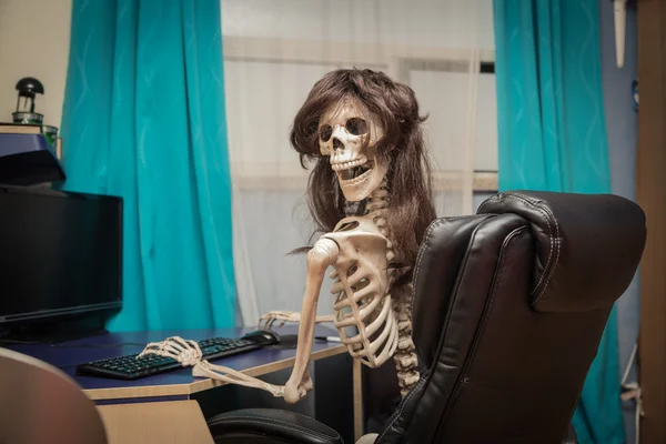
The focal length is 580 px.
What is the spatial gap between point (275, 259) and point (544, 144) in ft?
3.86

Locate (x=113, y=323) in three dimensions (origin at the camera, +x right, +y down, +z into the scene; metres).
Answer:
(-0.77, 0.36, 2.05)

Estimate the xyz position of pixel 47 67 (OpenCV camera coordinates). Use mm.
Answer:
(-1044, -566, 2133)

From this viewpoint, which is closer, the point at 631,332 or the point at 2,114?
the point at 2,114

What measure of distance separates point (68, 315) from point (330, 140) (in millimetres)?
1022

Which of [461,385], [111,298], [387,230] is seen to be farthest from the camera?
[111,298]

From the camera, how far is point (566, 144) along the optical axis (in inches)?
95.0

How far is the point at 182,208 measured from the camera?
210 centimetres

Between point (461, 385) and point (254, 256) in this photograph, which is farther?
point (254, 256)

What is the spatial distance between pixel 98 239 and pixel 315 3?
1.22 meters

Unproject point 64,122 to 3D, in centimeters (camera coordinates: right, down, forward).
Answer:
(-93, -35, 204)

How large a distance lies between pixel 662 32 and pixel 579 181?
25.5 inches

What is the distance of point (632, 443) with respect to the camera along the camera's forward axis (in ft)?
7.98

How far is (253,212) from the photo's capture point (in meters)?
2.23

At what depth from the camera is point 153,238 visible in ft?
6.80

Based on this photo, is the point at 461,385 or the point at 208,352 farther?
the point at 208,352

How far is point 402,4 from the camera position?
93.0 inches

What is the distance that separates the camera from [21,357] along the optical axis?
385 millimetres

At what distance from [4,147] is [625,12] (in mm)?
2450

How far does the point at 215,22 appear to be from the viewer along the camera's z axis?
2.13 meters

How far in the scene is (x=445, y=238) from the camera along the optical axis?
0.85 meters

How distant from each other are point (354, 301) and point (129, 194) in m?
1.13

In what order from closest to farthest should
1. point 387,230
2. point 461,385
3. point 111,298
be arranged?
point 461,385
point 387,230
point 111,298
